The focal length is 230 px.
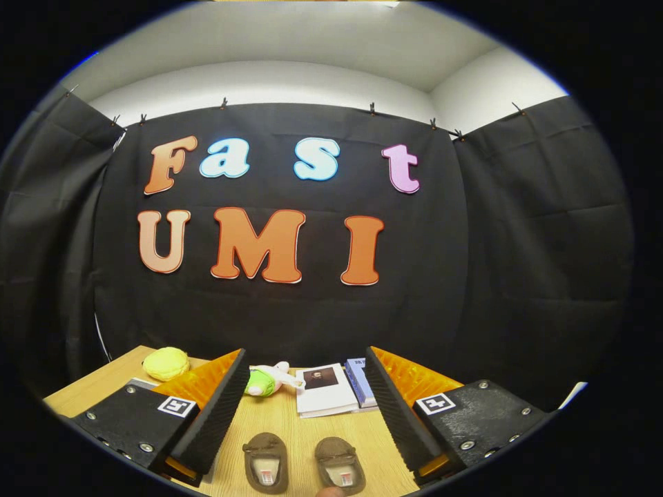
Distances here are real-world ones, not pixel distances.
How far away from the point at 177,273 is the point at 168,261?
0.232ft

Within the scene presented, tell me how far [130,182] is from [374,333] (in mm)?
1408

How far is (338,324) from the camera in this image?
2.738ft

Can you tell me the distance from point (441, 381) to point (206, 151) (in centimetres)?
111.7

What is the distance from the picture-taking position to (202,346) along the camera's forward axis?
2.421ft

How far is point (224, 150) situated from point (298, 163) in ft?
1.125

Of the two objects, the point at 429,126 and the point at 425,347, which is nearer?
the point at 425,347

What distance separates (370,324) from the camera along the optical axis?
2.811 ft

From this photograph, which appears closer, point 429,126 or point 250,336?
point 250,336

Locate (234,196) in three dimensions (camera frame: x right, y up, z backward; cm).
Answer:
(-37.5, 23.9, -80.9)

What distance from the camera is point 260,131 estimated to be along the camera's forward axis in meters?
0.863

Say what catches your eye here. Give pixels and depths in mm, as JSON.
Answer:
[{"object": "desk", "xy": [288, 420], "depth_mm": 402}]

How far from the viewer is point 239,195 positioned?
32.00 inches

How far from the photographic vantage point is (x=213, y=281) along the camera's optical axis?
2.525 ft

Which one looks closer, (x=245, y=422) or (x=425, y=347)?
(x=245, y=422)

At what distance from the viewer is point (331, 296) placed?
83.9 centimetres

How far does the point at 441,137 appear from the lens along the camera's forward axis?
40.80 inches

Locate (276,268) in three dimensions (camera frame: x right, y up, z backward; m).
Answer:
(-0.200, -0.082, -0.809)
